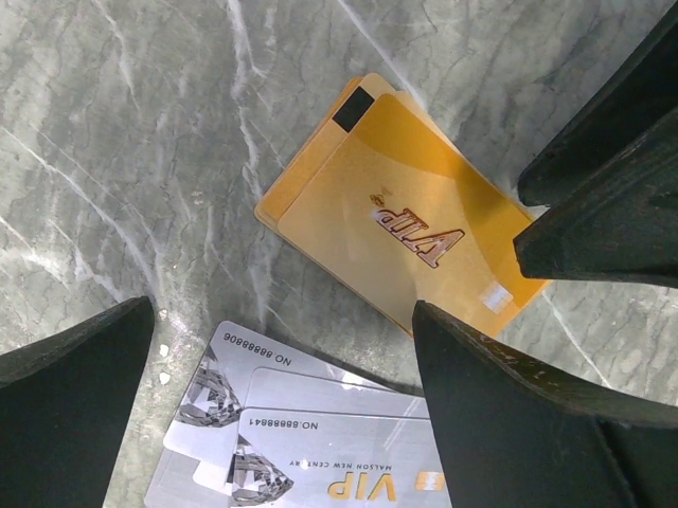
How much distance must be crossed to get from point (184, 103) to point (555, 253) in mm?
113

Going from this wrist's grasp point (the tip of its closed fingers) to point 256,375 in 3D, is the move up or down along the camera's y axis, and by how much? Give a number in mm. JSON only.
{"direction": "down", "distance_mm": 24}

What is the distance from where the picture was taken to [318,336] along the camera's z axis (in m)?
0.161

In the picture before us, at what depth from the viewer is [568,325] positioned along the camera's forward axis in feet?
0.580

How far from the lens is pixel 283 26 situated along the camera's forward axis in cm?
13.5

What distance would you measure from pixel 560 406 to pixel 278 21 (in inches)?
4.83

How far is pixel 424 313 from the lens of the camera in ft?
0.465

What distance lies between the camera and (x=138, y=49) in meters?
0.129

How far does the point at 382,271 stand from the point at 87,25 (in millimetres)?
118

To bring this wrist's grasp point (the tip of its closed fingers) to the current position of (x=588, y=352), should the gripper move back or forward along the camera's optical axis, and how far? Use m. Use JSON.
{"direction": "forward", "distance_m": 0.033}

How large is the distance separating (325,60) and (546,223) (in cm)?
7.8

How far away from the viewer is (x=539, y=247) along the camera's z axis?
4.84 inches

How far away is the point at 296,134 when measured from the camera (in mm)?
143

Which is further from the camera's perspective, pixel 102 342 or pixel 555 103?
pixel 555 103

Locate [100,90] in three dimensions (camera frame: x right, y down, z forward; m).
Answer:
(-0.071, -0.049, 0.130)

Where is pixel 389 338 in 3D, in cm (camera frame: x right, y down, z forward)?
(1.8, 3.0, 16.6)

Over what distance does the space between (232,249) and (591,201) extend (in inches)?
3.99

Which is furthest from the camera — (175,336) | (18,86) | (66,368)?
(175,336)

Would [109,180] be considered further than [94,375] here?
Yes

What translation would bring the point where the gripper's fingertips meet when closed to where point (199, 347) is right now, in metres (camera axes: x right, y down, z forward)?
(-0.029, 0.014, 0.007)

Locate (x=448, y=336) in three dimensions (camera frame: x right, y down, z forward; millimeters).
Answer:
(27, 21, 118)

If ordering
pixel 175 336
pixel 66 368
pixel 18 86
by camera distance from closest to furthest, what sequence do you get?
1. pixel 66 368
2. pixel 18 86
3. pixel 175 336

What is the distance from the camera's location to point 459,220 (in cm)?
15.5

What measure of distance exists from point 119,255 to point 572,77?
157 mm

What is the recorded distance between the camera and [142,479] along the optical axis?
6.46 inches

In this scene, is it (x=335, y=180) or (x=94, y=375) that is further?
(x=335, y=180)

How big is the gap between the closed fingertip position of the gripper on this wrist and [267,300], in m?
0.009
